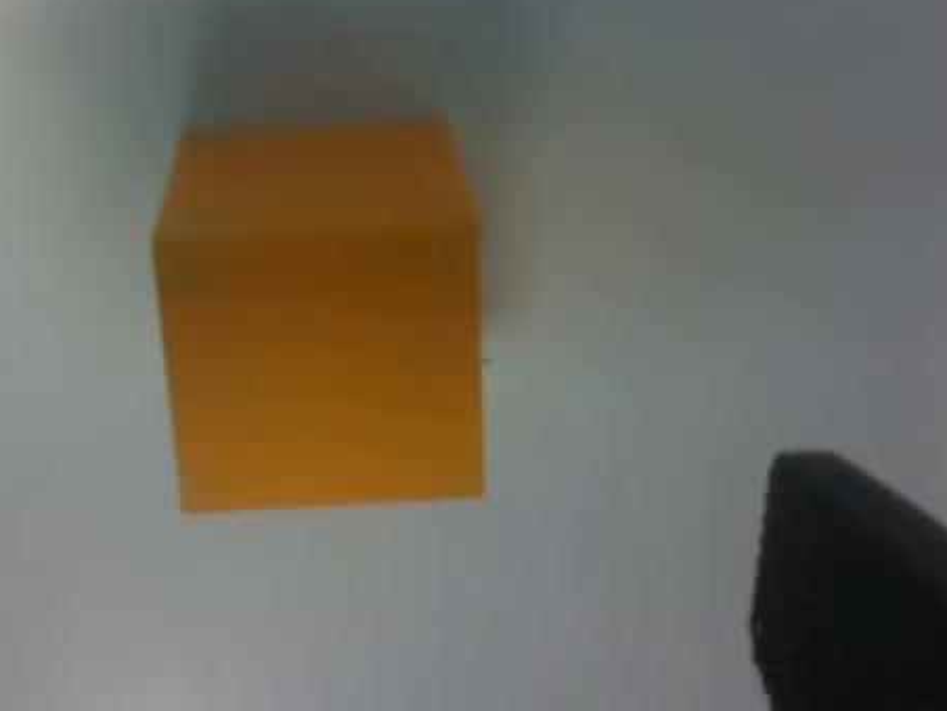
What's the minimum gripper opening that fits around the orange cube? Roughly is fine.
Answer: Around 4 centimetres, I'd say.
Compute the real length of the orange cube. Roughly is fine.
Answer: I make the orange cube about 6 centimetres.
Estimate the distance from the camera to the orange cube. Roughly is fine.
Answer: That's 16 centimetres.
